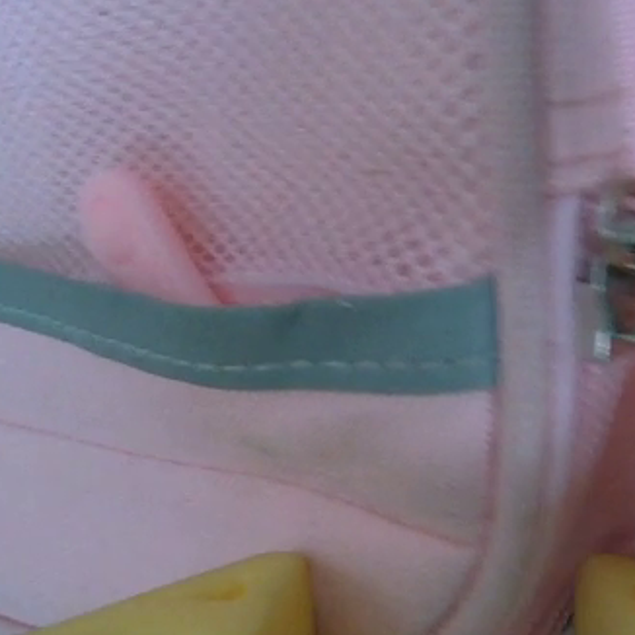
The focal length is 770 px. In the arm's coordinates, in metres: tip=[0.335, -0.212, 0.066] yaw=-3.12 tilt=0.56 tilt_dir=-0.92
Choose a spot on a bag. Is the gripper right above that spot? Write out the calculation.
Bag: at (445, 217)
Spot straight below the gripper: (442, 588)
Offset right in the picture ≈ 0.005 m
Offset up in the picture ≈ 0.044 m
Picture right, in the arm's axes = (cos(yaw), sin(yaw)) = (cos(-3.12), sin(-3.12)) = (-1.000, -0.022)
Picture up, in the arm's axes = (-sin(yaw), cos(yaw)) = (0.022, -1.000)
Move = offset right · picture right + offset up · picture up = 0.005 · (-1.000, -0.022) + 0.044 · (0.022, -1.000) = (-0.004, -0.044) m
Goal = tip + move = (0.335, -0.212) + (-0.004, -0.044) = (0.331, -0.256) m
Length of the move = √((-0.004)² + (-0.044)²) = 0.044 m
Lined up (within 0.02 m)? 0.044 ≥ 0.02, so no
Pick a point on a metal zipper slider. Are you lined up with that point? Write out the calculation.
Metal zipper slider: at (632, 260)
Spot straight below the gripper: (442, 588)
Offset right in the picture ≈ 0.023 m
Offset up in the picture ≈ 0.040 m
Picture right, in the arm's axes = (cos(yaw), sin(yaw)) = (cos(-3.12), sin(-3.12)) = (-1.000, -0.022)
Picture up, in the arm's axes = (-sin(yaw), cos(yaw)) = (0.022, -1.000)
Move = offset right · picture right + offset up · picture up = 0.023 · (-1.000, -0.022) + 0.040 · (0.022, -1.000) = (-0.022, -0.041) m
Goal = tip + move = (0.335, -0.212) + (-0.022, -0.041) = (0.313, -0.253) m
Length of the move = √((-0.022)² + (-0.041)²) = 0.047 m
Lined up (within 0.02 m)? 0.047 ≥ 0.02, so no
